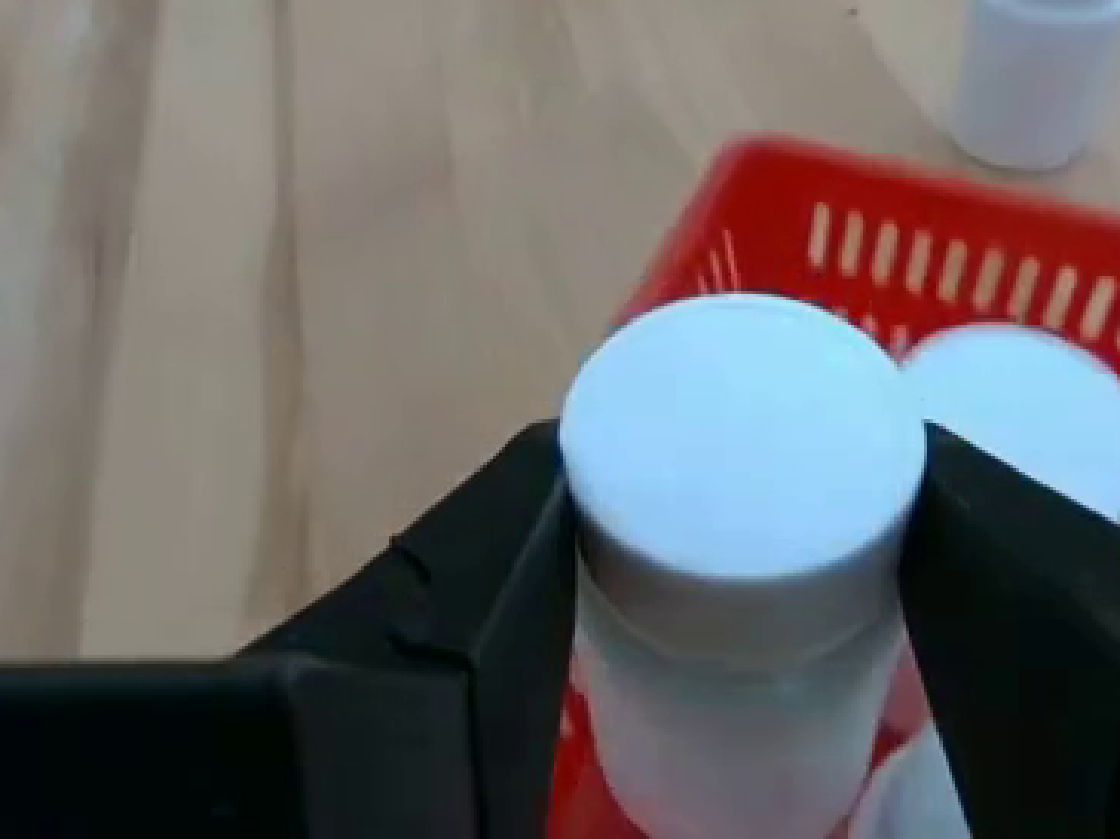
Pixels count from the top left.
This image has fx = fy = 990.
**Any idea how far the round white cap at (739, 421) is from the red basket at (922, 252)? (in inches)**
4.8 inches

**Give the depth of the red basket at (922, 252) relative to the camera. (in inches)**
8.1 inches

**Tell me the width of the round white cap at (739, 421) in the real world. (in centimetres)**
3.2 centimetres

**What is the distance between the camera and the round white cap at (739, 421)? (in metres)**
0.096 metres

